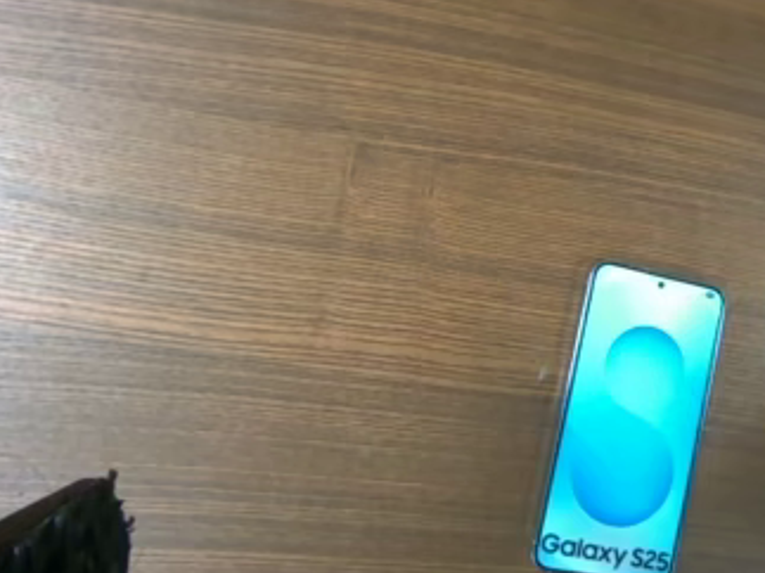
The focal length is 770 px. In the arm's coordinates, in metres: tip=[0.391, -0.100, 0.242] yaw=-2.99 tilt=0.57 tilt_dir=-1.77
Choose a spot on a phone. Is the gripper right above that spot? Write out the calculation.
Phone: pixel (652, 313)
Where the gripper would land: (370, 371)
Error right in the image: about 0.133 m
Error up in the image: about 0.028 m
Image right, in the arm's axes = (cos(yaw), sin(yaw)) = (cos(-2.99), sin(-2.99)) = (-0.989, -0.151)
Image up, in the arm's axes = (-sin(yaw), cos(yaw)) = (0.151, -0.989)
Move = error right * image right + error up * image up = 0.133 * (-0.989, -0.151) + 0.028 * (0.151, -0.989) = (-0.127, -0.048) m
Target = tip + move = (0.391, -0.100) + (-0.127, -0.048) = (0.264, -0.148) m
Length of the move = sqrt((-0.127)^2 + (-0.048)^2) = 0.136 m
Lined up (within 0.02 m)? 0.136 >= 0.02, so no
